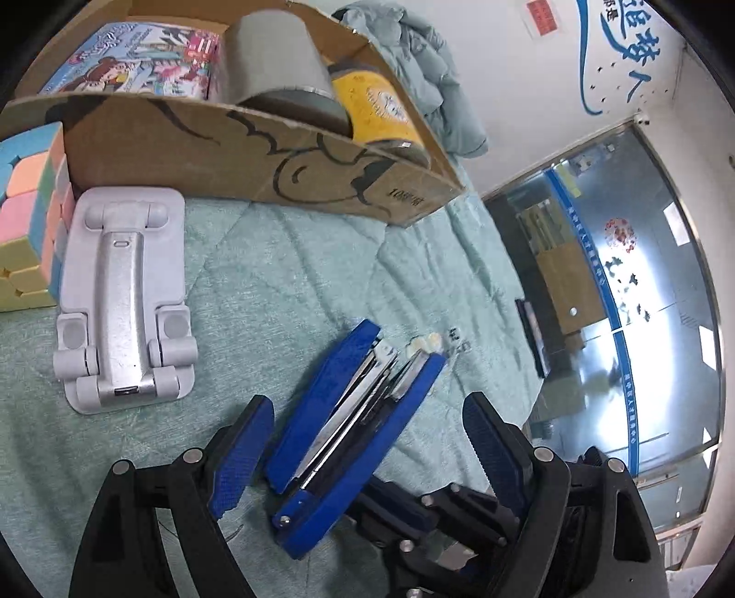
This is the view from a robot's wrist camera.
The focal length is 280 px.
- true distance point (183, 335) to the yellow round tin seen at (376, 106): 19.9 cm
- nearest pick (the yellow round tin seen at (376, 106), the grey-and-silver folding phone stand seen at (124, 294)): the grey-and-silver folding phone stand
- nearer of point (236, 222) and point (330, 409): point (330, 409)
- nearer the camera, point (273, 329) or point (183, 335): point (183, 335)
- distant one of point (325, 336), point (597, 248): point (597, 248)
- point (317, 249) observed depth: 19.5 cm
